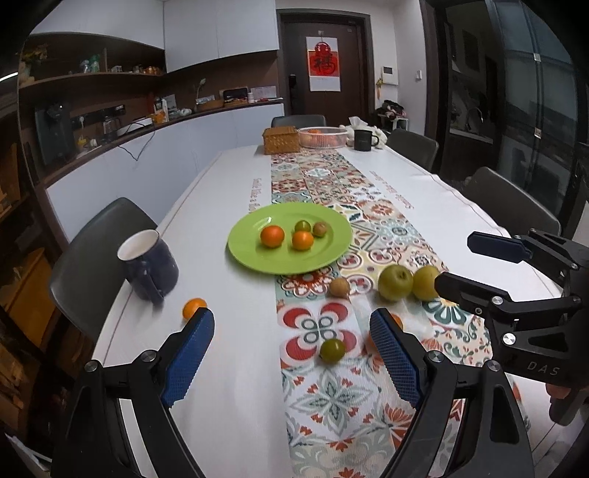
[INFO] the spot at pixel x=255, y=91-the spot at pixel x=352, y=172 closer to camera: spot at pixel x=352, y=172
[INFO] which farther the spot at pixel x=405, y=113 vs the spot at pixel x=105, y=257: spot at pixel x=405, y=113
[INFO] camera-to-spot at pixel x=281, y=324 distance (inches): 11
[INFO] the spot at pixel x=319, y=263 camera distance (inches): 13
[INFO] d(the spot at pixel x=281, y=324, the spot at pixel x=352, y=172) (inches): 23
